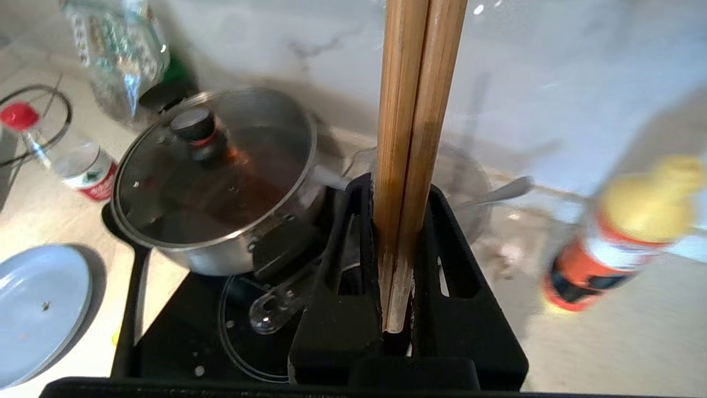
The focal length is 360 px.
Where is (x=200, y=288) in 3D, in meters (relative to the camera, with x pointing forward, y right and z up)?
(0.476, -0.209, -0.113)

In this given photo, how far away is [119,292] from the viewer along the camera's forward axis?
1.600 feet

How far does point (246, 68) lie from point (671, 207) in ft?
1.765

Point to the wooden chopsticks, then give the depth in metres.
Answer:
[414, 110], 0.086 metres

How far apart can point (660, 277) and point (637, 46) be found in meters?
0.256

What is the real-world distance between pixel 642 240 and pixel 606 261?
4.7cm

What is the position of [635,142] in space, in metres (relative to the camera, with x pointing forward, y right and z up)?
(0.365, 0.286, 0.064)

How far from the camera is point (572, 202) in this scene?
44.5cm

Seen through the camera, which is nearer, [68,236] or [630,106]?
[630,106]

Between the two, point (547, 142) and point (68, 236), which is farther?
point (68, 236)

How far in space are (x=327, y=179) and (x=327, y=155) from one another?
6.7 cm

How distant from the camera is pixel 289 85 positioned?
21.14 inches

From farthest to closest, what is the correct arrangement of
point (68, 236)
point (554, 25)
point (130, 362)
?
1. point (68, 236)
2. point (130, 362)
3. point (554, 25)

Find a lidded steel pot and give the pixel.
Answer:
(215, 176)

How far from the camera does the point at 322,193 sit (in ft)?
1.610

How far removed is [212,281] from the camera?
47.7cm

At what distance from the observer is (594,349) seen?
0.369m

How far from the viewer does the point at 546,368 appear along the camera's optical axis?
0.366m

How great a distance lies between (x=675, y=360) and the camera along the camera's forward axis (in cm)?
35.3
